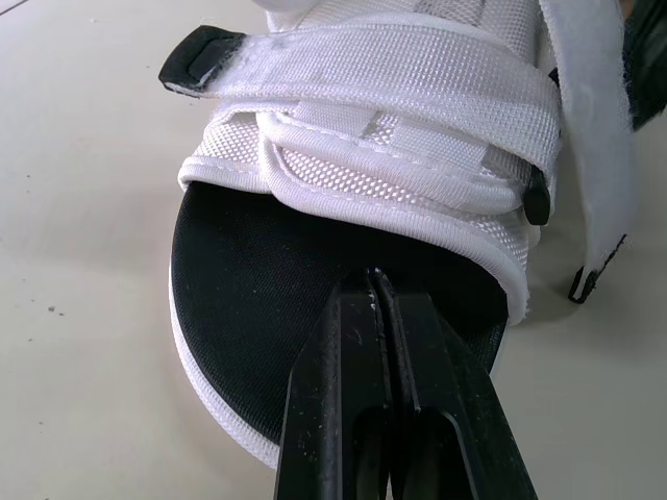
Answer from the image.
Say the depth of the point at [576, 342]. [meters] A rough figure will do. The point at [576, 342] sits about 0.11 meters away.
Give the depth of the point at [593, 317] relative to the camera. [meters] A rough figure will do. Its depth is about 0.11 meters.
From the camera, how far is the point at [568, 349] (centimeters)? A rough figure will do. I'd estimate 10 centimeters.
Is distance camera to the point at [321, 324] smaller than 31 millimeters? no
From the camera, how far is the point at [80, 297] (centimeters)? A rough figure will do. I'd estimate 11 centimeters.
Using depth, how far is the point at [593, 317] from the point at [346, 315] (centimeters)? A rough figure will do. 8 centimeters or so.
